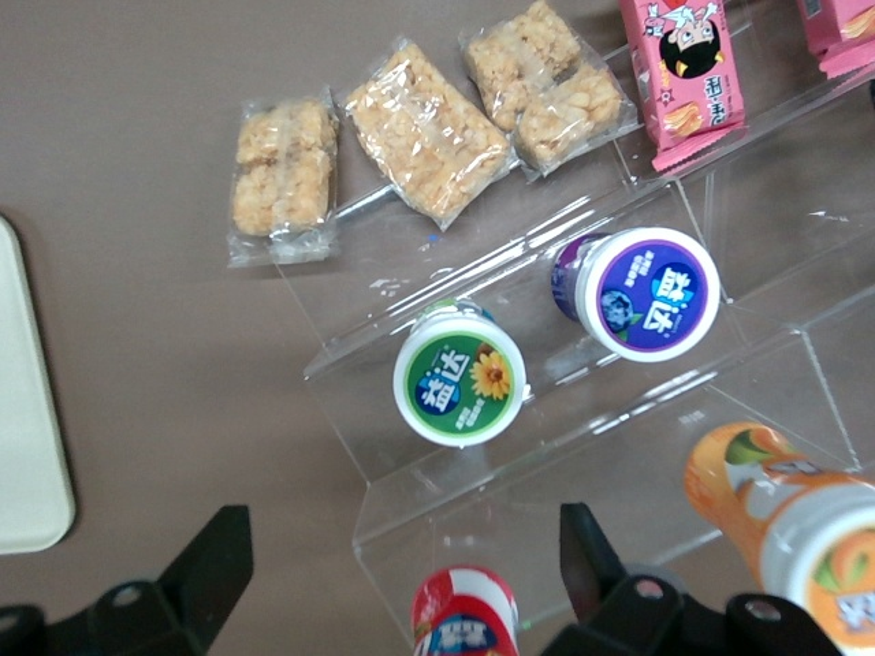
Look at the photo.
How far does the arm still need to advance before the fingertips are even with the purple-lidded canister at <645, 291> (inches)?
2.5 inches

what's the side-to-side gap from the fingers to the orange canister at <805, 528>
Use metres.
Right: 0.125 metres

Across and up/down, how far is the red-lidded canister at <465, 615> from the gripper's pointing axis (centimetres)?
Right: 1.9 centimetres, then down: 7.4 centimetres

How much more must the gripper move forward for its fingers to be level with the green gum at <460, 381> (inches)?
2.5 inches

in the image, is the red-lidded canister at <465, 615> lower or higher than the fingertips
Lower

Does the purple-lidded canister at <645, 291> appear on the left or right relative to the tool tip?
Right

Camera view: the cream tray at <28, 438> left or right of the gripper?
Left

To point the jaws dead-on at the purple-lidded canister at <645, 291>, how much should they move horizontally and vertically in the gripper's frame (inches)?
Right: 3.5 inches, then up: 2.4 inches

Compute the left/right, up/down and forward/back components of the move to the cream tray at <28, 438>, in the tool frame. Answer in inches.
Left: 12.2 inches, then down: 2.4 inches, then forward: 9.4 inches

